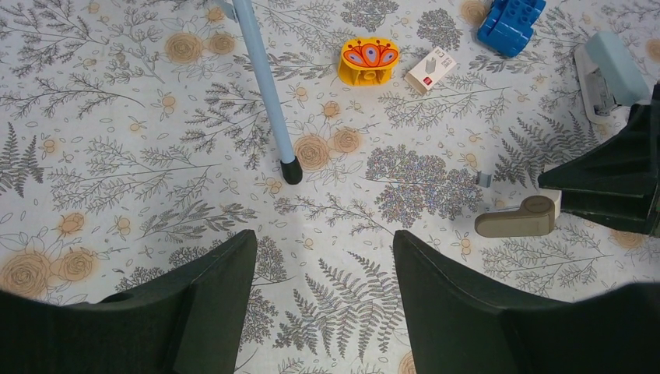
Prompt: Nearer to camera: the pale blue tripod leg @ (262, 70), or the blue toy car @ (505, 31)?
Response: the pale blue tripod leg

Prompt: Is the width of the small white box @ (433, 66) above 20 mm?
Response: yep

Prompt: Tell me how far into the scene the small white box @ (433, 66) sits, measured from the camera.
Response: 379 mm

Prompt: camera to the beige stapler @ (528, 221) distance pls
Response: 289 mm

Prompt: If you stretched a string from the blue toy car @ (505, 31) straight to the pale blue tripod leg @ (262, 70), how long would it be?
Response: 299 mm

